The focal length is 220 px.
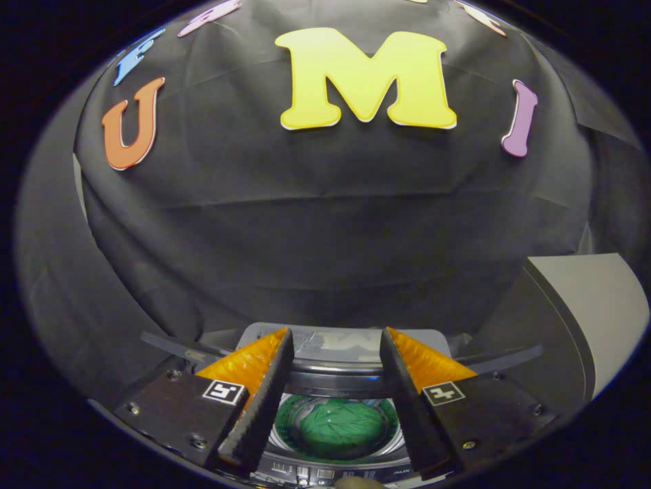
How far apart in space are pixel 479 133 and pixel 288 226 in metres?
0.429

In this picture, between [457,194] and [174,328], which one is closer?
[457,194]

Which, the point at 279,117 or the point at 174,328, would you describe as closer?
the point at 279,117

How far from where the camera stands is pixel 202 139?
0.317 meters

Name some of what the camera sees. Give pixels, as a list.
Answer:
- clothes [336,427]
- control strip [322,471]
- pale grey panel [602,312]
- washing machine [336,357]

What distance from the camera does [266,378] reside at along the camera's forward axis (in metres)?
0.083

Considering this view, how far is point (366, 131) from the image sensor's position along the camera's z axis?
1.022 feet

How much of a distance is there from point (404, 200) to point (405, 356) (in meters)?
0.335

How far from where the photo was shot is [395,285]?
48.5 cm

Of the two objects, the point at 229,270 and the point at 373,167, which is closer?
the point at 373,167

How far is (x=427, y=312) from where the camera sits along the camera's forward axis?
520 millimetres

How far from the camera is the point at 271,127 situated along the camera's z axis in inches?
12.26

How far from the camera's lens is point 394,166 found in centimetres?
34.4

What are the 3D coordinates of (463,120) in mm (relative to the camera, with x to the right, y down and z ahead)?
(243, -261, 275)

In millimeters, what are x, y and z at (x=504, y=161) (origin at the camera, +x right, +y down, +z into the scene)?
(364, -199, 308)

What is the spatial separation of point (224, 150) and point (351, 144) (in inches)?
8.89

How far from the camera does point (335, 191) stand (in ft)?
1.228

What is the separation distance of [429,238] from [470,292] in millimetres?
244
